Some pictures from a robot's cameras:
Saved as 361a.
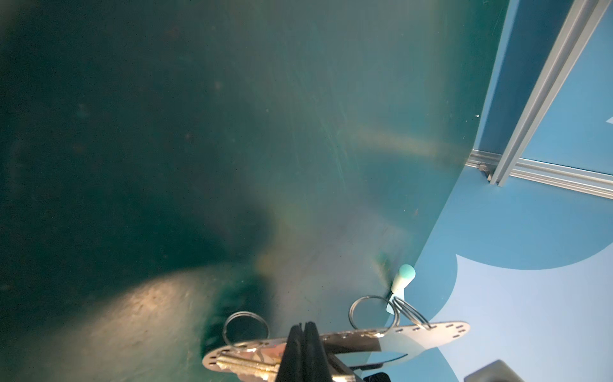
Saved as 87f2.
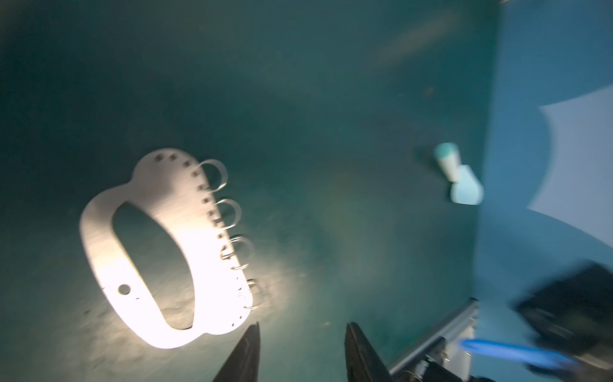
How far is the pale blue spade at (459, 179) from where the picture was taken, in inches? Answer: 16.1 inches.
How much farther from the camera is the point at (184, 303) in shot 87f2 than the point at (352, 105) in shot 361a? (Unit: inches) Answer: 1.9 inches.
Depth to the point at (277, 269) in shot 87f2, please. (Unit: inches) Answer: 8.5 inches.
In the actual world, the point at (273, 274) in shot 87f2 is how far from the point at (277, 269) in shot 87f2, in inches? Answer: 0.2 inches.
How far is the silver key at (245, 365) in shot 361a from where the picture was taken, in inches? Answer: 4.0 inches.
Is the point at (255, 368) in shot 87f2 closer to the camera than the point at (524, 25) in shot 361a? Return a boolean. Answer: True
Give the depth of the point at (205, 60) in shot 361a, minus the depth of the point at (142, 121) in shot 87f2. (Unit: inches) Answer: -3.2 inches.
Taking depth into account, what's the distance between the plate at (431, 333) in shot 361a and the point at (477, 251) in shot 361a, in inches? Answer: 23.0 inches.
